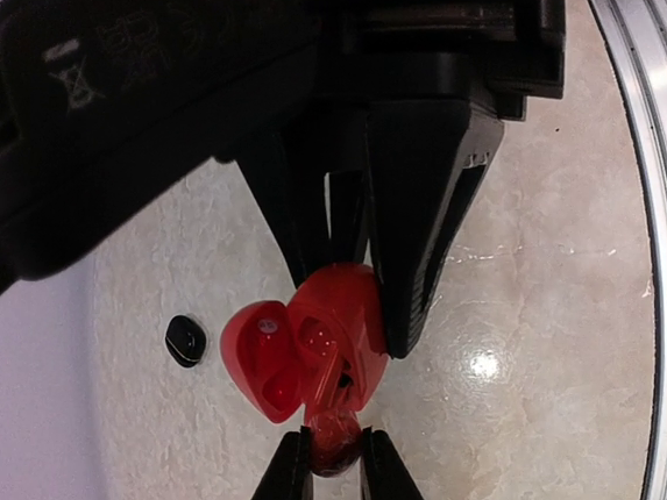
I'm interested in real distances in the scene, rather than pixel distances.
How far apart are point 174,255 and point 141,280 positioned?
8.2cm

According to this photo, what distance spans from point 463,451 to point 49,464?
64.1 cm

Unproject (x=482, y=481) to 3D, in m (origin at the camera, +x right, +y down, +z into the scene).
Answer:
(0.103, 0.161, 0.241)

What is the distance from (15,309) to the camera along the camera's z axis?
50.0 cm

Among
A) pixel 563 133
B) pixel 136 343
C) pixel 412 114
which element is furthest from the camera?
pixel 136 343

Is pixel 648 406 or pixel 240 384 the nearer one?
pixel 240 384

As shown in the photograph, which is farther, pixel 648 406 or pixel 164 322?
pixel 164 322

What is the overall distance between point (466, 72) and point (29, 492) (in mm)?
770

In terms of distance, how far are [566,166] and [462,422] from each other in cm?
18.4

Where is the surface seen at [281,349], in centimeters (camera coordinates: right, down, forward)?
(-1.5, 2.8, 11.5)

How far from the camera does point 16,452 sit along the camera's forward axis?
0.455 meters

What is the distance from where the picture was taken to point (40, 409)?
0.506m

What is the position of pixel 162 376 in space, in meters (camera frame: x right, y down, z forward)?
(-0.207, 0.153, 0.454)

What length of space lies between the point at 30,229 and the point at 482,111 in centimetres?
8.6

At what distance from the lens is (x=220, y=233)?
1.349ft

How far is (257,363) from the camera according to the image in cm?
11.0

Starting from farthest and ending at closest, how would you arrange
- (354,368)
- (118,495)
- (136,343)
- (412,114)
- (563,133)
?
(118,495), (136,343), (563,133), (354,368), (412,114)

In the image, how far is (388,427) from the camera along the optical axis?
0.287 metres

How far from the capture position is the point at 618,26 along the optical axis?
211 millimetres

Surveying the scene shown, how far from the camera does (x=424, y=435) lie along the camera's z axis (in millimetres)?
271

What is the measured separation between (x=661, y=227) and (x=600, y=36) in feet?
0.455

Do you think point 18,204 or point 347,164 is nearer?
point 18,204

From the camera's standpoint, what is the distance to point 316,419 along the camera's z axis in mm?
94
